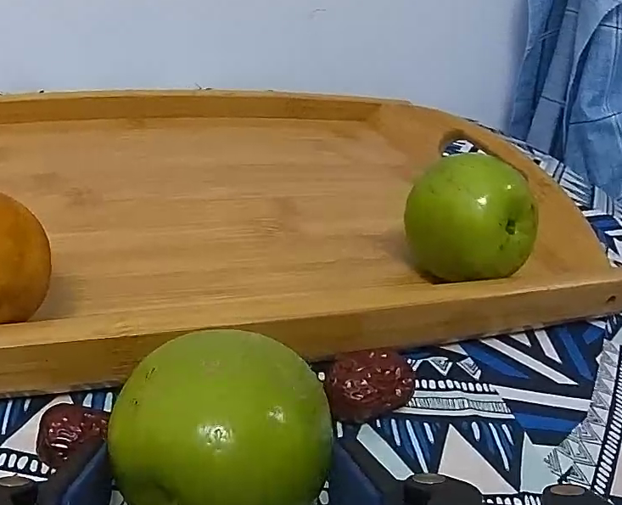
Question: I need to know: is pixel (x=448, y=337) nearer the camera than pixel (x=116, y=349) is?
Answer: No.

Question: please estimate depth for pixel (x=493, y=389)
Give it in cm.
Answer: 23.4 centimetres.

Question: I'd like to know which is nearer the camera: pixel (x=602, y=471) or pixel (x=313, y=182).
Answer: Pixel (x=602, y=471).

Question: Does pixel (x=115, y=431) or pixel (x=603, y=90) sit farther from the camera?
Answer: Pixel (x=603, y=90).

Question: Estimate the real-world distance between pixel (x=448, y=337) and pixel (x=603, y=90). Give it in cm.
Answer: 49.6 centimetres.

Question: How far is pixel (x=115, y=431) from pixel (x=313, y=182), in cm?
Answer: 23.5 centimetres.

